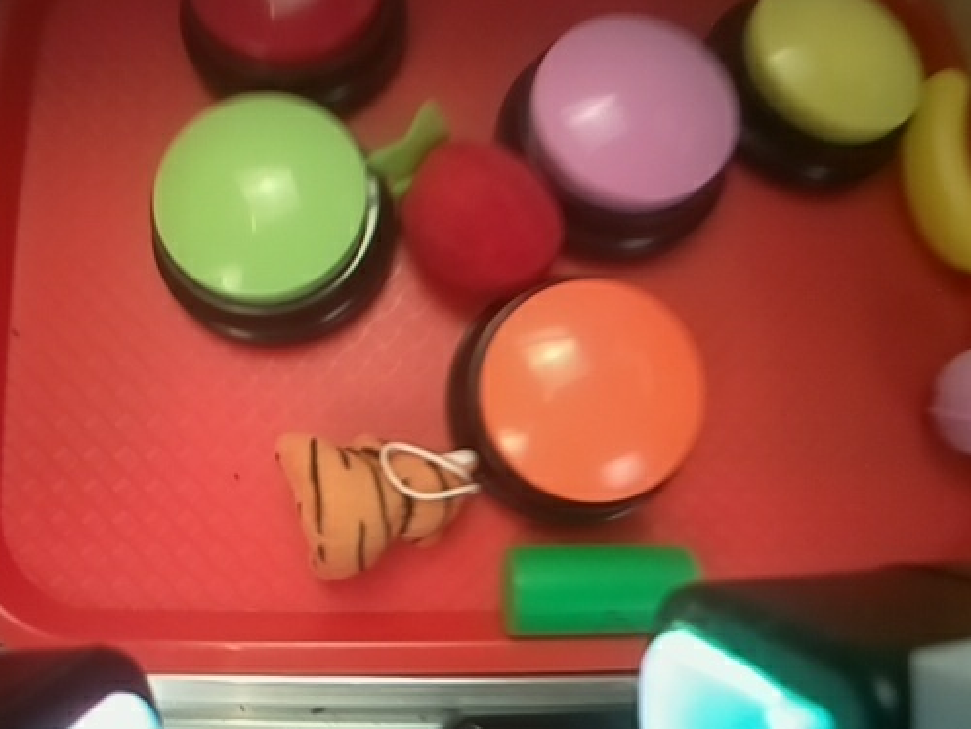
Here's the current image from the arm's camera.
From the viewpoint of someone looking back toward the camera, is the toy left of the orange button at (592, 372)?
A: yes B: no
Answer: A: yes
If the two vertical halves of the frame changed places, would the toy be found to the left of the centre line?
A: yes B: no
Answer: A: yes
